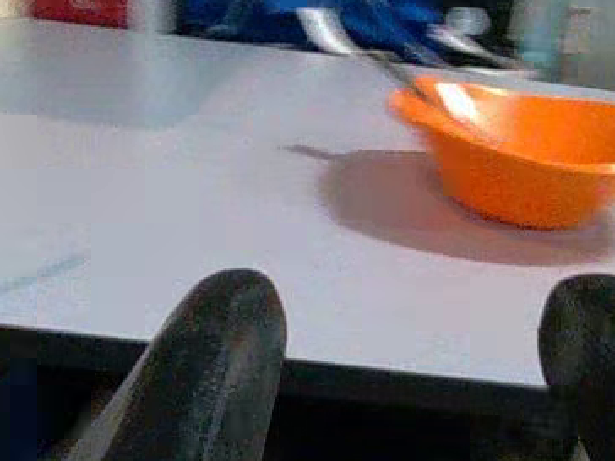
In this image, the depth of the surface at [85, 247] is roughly 0.321 meters.
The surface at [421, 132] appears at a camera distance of 0.399 meters.
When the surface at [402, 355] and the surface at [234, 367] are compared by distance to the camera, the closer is the surface at [234, 367].
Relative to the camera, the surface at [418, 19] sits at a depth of 1.008 meters.
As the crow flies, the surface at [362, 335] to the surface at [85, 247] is 0.138 meters.
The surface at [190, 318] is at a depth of 0.081 meters.
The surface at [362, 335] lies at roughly 0.270 meters from the camera.
